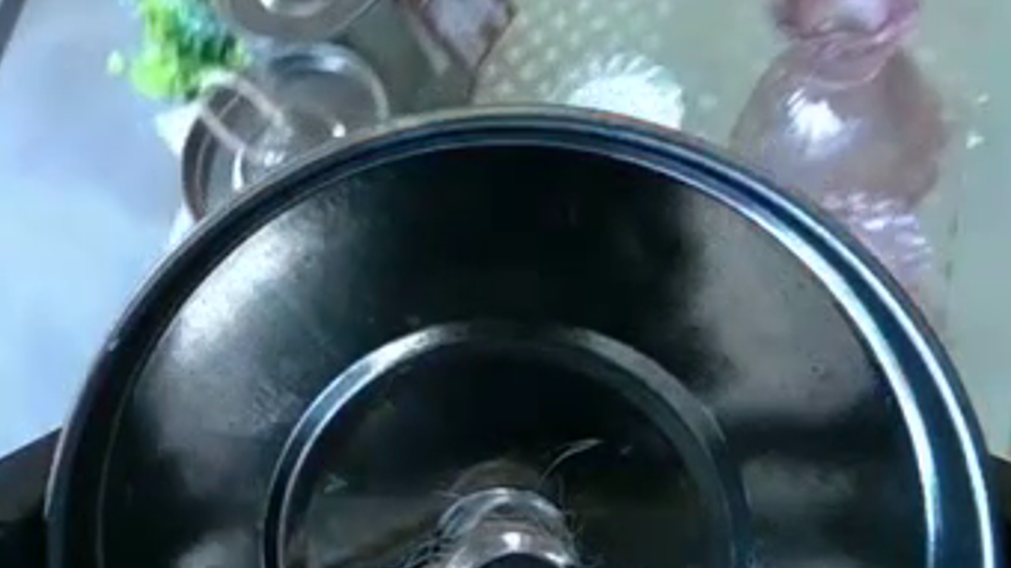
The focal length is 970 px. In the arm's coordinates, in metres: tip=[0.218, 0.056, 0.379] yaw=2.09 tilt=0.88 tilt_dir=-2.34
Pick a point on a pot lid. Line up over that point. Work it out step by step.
Pot lid: pixel (521, 536)
Spot straight below the gripper: (491, 470)
Gap right in the picture ≈ 0.009 m
Gap up in the picture ≈ -0.014 m
Picture right, in the arm's axes = (cos(yaw), sin(yaw)) = (cos(2.09), sin(2.09)) = (-0.496, 0.868)
Picture up, in the arm's axes = (-sin(yaw), cos(yaw)) = (-0.868, -0.496)
Move = gap right × picture right + gap up × picture up = 0.009 × (-0.496, 0.868) + (-0.014) × (-0.868, -0.496) = (0.008, 0.015) m
Goal = tip + move = (0.218, 0.056) + (0.008, 0.015) = (0.226, 0.071) m
Distance to move = √(0.008² + 0.015²) = 0.017 m
Lined up already (within 0.02 m)? 0.017 < 0.02, so yes
